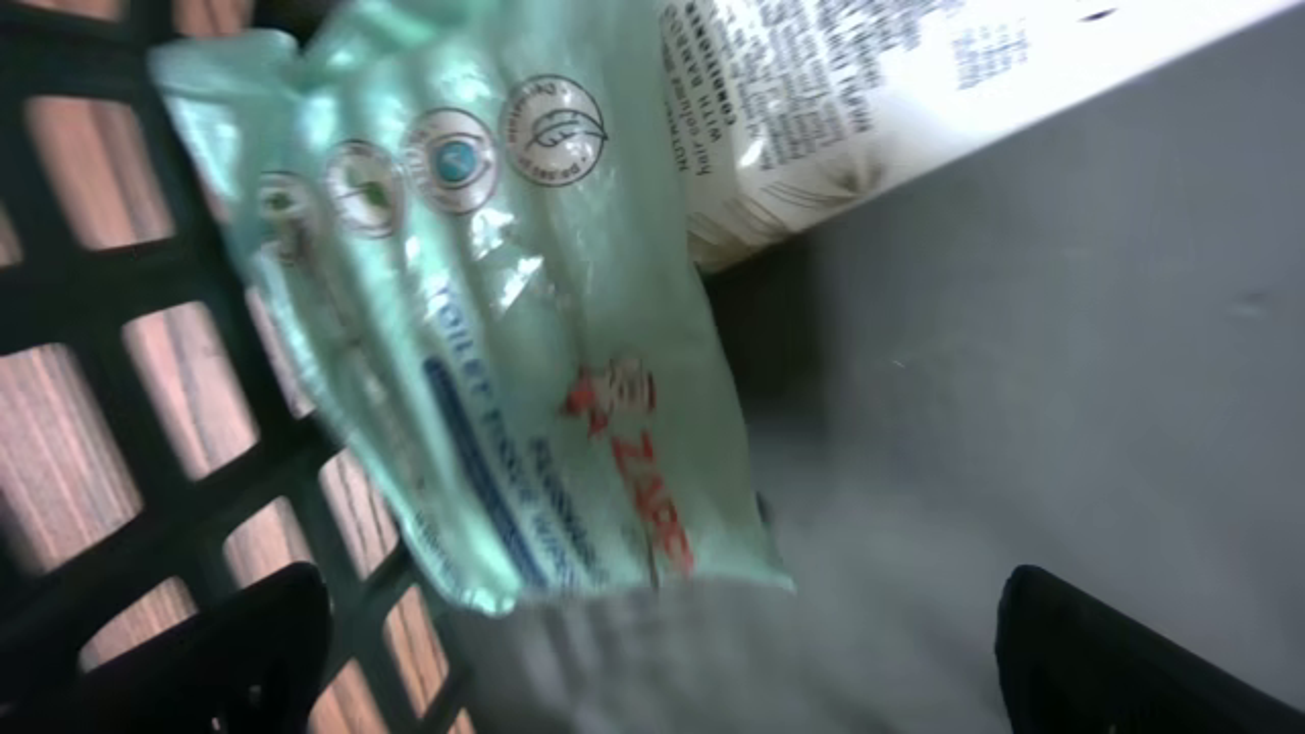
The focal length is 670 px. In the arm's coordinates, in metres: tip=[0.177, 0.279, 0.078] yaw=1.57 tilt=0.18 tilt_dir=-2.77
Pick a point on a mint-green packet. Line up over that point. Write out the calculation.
Mint-green packet: at (433, 160)
Where the gripper would land: (656, 531)
Error right in the image ≈ -0.031 m
Error up in the image ≈ 0.061 m
Image right, in the arm's axes = (cos(yaw), sin(yaw)) = (cos(1.57), sin(1.57)) = (0.001, 1.000)
Image up, in the arm's axes = (-sin(yaw), cos(yaw)) = (-1.000, 0.001)
Move = error right · image right + error up · image up = -0.031 · (0.001, 1.000) + 0.061 · (-1.000, 0.001) = (-0.061, -0.031) m
Target = tip + move = (0.177, 0.279) + (-0.061, -0.031) = (0.116, 0.248) m
Distance to move = √((-0.061)² + (-0.031)²) = 0.068 m
Lined up before the move (within 0.02 m)? 0.068 ≥ 0.02, so no
